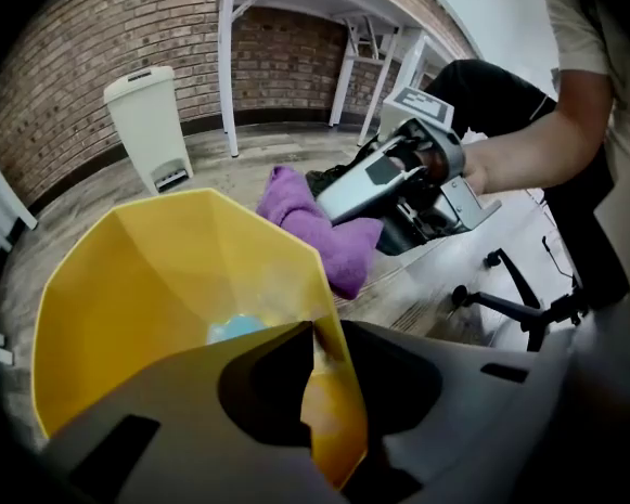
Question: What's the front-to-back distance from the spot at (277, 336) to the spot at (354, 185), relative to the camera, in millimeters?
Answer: 37

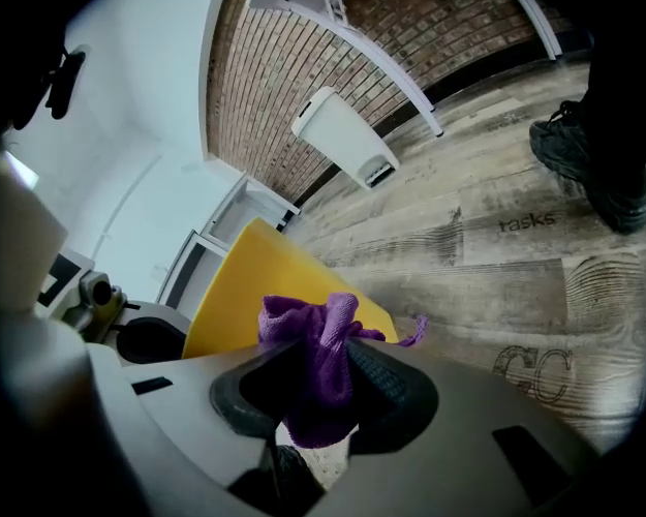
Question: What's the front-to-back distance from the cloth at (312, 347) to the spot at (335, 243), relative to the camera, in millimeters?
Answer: 543

